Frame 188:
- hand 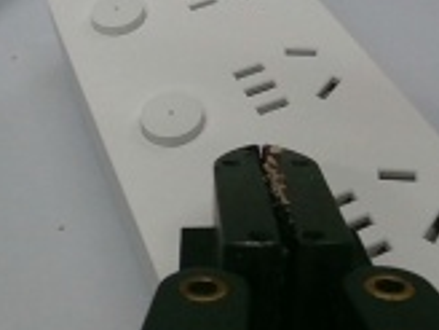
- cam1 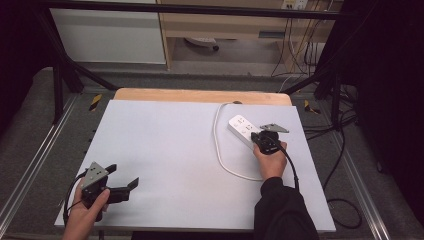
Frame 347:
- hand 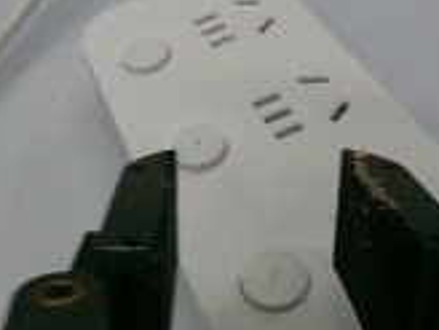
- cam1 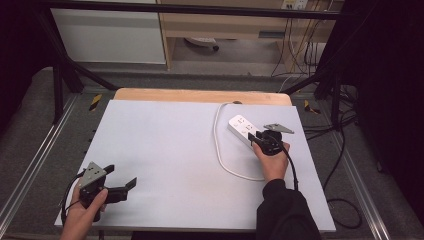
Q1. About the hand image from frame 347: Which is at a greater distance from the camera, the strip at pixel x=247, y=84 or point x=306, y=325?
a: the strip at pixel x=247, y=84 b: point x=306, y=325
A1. a

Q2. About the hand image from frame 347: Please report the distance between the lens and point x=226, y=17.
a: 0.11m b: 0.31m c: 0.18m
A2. c

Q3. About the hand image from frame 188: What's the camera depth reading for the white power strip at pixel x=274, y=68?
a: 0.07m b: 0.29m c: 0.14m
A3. c

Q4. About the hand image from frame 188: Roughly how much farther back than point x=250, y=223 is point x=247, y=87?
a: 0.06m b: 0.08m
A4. a

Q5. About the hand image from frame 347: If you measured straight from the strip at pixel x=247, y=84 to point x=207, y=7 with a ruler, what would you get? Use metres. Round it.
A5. 0.04m

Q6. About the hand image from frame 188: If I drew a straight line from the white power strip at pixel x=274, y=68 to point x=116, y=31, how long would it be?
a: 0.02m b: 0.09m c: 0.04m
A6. c

